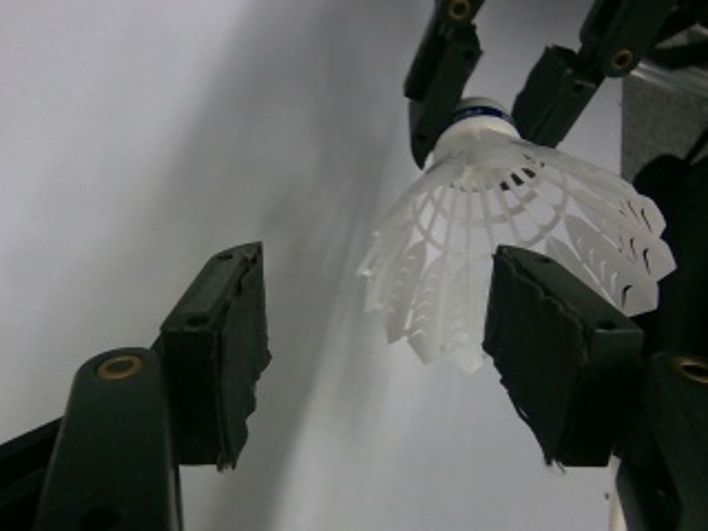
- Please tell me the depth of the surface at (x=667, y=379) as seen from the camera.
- 2.6 inches
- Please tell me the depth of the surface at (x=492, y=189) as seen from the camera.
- 5.3 inches
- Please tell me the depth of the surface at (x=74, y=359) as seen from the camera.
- 6.7 inches
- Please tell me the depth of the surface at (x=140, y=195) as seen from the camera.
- 7.7 inches
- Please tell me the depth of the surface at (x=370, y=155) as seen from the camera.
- 8.9 inches
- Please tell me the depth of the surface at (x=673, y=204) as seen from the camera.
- 10.5 inches
